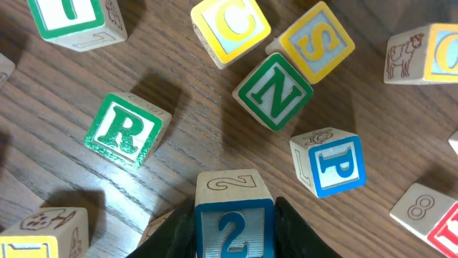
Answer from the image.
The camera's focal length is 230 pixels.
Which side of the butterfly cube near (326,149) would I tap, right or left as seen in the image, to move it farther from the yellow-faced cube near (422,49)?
Right
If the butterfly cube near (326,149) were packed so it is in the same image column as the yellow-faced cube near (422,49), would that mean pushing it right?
Yes
